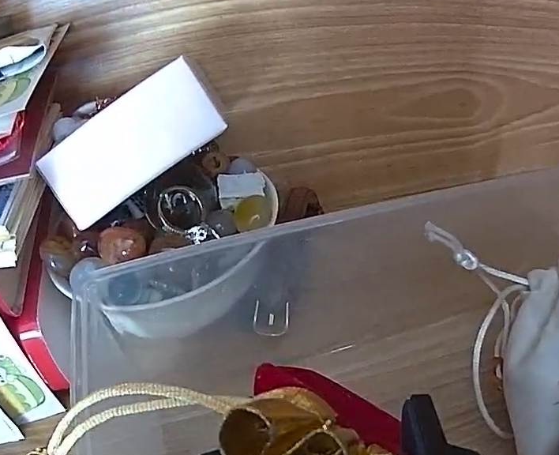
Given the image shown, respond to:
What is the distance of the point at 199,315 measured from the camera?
187 millimetres

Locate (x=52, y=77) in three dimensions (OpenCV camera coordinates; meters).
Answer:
(-0.108, -0.073, 0.205)

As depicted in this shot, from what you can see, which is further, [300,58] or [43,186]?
[300,58]

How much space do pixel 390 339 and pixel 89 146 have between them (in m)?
0.153

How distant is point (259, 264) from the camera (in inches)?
6.93

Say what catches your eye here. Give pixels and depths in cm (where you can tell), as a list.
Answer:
- white box (134, 142): 17.5 cm
- clear plastic bin (541, 189)

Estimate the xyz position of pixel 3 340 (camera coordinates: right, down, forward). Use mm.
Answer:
(-108, 39, 163)

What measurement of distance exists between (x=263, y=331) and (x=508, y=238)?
4.56 inches

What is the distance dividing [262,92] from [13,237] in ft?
0.493

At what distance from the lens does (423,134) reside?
0.286m

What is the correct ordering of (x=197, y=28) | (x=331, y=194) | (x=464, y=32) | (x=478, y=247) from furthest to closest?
1. (x=331, y=194)
2. (x=464, y=32)
3. (x=197, y=28)
4. (x=478, y=247)

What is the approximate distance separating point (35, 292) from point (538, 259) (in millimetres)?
228

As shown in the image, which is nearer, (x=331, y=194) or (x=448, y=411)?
(x=448, y=411)

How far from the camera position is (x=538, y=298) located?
162 millimetres

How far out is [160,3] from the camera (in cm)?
21.4

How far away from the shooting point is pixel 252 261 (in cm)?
17.4

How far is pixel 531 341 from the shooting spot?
15.4cm

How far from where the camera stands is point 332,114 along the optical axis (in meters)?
0.268
